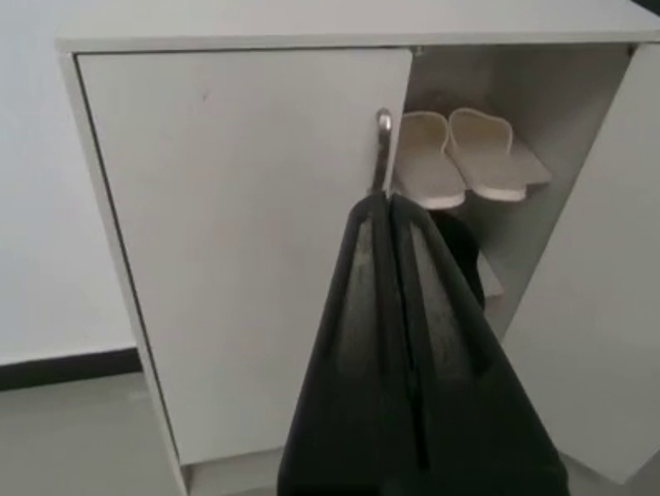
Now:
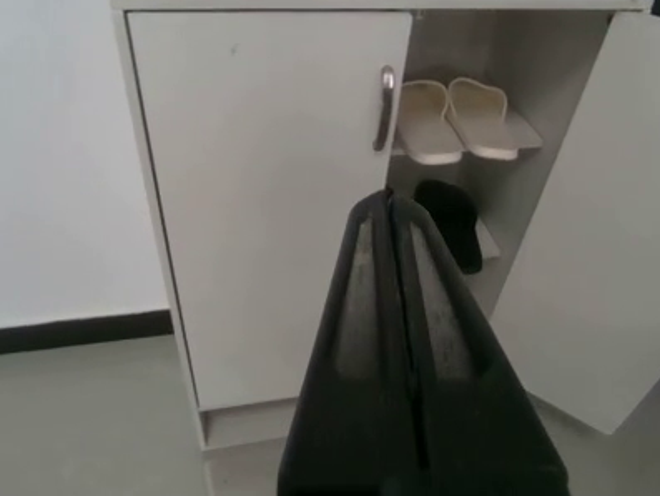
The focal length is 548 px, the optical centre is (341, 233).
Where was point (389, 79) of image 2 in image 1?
[386, 120]
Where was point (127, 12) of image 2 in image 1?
[77, 55]
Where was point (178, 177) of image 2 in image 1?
[146, 233]
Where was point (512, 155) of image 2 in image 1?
[520, 196]
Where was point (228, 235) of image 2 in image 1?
[206, 291]
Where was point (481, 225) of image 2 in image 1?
[483, 262]
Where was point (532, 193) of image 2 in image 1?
[540, 231]
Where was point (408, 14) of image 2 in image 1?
[407, 50]
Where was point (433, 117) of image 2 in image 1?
[432, 152]
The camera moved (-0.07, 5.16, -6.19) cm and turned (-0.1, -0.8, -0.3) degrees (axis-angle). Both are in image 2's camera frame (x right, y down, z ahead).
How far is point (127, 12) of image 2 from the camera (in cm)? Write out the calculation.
Same point in image 1: (77, 55)
Lens distortion: small
Without the rotation = (77, 55) rotated by (0.1, 0.8, 0.3) degrees = (87, 54)
Shift in y = 54 - 12 = 42 px
Pixels from centre = 54 - 233 = -179 px
Depth = (focal length · move down - pixels from centre · move ahead) / shift = (548 · 5.16 - (-179) · (-6.19)) / 42 = (2827.68 - 1108.01) / 42 = 1719.67 / 42 = 40.9 cm
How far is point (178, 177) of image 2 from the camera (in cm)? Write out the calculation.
Same point in image 1: (146, 233)
Lens distortion: small
Without the rotation = (146, 233) rotated by (0.1, 0.8, 0.3) degrees = (155, 231)
Shift in y = 231 - 177 = 54 px
Pixels from centre = 231 - 233 = -2 px
Depth = (focal length · move down - pixels from centre · move ahead) / shift = (548 · 5.16 - (-2) · (-6.19)) / 54 = (2827.68 - 12.38) / 54 = 2815.3 / 54 = 52.1 cm
